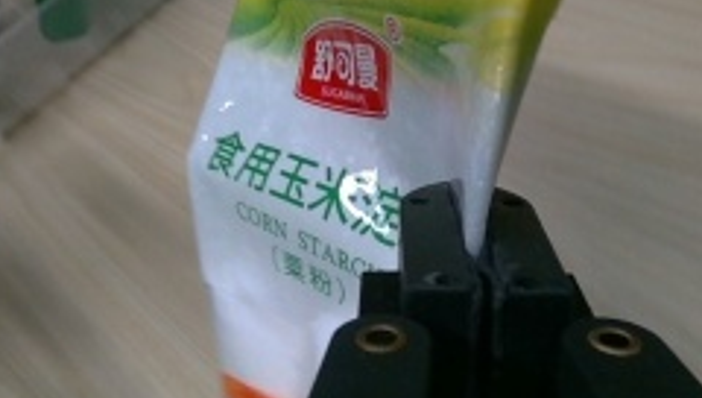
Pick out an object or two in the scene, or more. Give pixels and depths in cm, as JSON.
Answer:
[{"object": "bag", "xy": [364, 130], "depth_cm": 14.3}]

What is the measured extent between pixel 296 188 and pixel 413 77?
0.05 m

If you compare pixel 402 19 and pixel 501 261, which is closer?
pixel 501 261

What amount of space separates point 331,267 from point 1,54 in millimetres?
302

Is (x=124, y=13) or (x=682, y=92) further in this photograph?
(x=124, y=13)

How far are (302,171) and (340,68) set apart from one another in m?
0.03

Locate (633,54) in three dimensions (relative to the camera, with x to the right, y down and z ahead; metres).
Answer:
(0.130, -0.067, 0.282)

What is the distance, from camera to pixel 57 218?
349 millimetres

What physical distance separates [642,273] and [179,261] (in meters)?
0.20

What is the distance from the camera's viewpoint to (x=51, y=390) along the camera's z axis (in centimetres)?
28.8

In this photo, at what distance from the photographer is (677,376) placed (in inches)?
2.42

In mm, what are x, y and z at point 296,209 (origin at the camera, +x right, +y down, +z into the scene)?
(-13, 3, 159)

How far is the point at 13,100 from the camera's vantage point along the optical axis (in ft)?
1.27

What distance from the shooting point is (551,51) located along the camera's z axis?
0.30m

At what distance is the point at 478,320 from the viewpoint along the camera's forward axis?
0.255 ft

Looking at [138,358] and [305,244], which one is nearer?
[305,244]

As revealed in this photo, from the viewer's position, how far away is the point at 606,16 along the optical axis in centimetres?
30.1

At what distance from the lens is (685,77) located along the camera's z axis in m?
0.27
